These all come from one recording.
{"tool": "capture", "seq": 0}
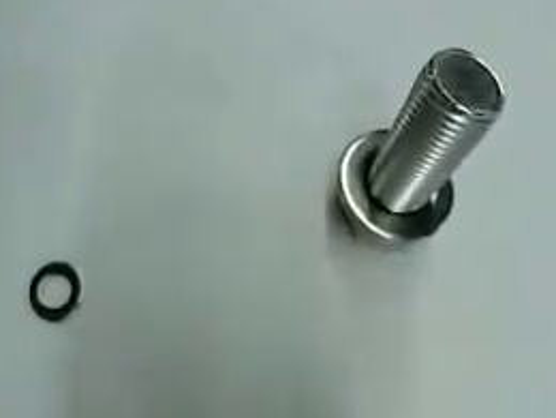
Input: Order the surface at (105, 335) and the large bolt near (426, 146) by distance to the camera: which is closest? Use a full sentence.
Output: Between the surface at (105, 335) and the large bolt near (426, 146), the one closer to the camera is the large bolt near (426, 146).
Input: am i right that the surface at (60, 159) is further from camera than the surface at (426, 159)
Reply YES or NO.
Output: YES
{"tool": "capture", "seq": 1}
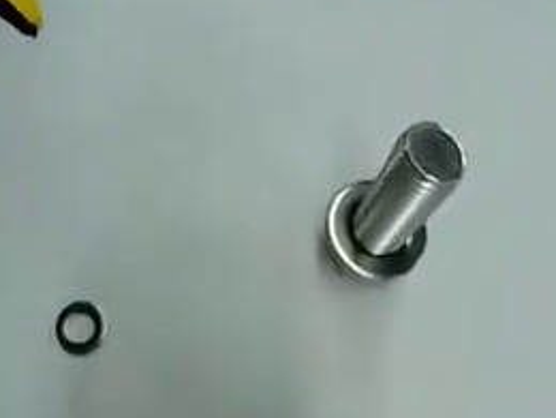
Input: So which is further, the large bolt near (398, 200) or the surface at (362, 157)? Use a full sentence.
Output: Comparing how far the large bolt near (398, 200) and the surface at (362, 157) are from the camera, the farther is the surface at (362, 157).
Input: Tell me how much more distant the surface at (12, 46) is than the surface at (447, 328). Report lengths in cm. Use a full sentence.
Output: The surface at (12, 46) is farther from the camera than the surface at (447, 328) by 4cm.
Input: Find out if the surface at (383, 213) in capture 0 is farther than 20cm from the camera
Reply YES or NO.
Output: NO
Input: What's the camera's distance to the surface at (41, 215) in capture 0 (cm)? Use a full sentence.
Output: Seen from the camera, the surface at (41, 215) in capture 0 lies at a depth of 14cm.
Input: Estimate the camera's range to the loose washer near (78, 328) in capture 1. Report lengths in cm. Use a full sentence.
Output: The camera sees the loose washer near (78, 328) in capture 1 at a depth of 14cm.
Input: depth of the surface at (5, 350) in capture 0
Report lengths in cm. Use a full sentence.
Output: The surface at (5, 350) in capture 0 is at a depth of 12cm.
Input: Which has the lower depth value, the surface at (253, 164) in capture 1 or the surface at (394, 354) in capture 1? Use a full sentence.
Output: Of the surface at (253, 164) in capture 1 and the surface at (394, 354) in capture 1, the camera is closer to the surface at (394, 354) in capture 1.
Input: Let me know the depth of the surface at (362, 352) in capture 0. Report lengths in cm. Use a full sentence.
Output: The depth of the surface at (362, 352) in capture 0 is 13cm.
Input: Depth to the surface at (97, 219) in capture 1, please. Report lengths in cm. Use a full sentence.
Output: The distance from the camera to the surface at (97, 219) in capture 1 is 16cm.
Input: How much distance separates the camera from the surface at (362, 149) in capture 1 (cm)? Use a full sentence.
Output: The surface at (362, 149) in capture 1 appears at a camera distance of 19cm.
